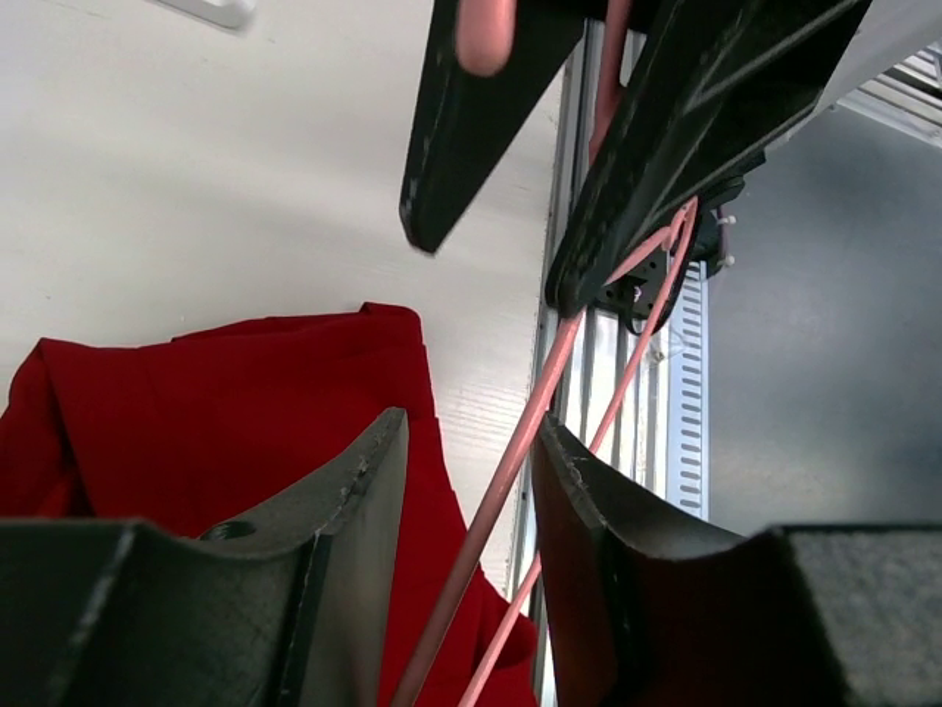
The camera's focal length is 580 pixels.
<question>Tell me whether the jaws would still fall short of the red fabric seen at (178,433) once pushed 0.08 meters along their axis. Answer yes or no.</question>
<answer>Yes</answer>
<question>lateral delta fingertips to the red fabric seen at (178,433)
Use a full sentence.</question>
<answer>Seen from the wrist camera, the red fabric seen at (178,433) is offset from the fingertips by 0.174 meters left.</answer>
